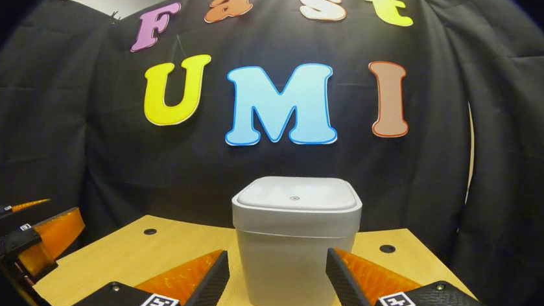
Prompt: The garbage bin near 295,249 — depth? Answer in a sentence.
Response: Along the camera's viewing axis, the garbage bin near 295,249 is 25.8 cm out.

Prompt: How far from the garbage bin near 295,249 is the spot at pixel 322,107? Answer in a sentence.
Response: The 3D distance between the spot at pixel 322,107 and the garbage bin near 295,249 comes to 49.7 cm.

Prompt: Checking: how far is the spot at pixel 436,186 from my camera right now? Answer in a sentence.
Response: The spot at pixel 436,186 is at a depth of 60.7 cm.

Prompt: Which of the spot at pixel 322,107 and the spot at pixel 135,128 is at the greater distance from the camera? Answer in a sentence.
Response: Of the spot at pixel 322,107 and the spot at pixel 135,128, the one with the larger depth is the spot at pixel 135,128.

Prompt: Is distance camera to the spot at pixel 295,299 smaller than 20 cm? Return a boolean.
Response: false

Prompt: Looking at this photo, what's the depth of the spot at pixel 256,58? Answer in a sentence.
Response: The camera sees the spot at pixel 256,58 at a depth of 65.8 cm.

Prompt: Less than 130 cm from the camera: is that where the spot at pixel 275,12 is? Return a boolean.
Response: true

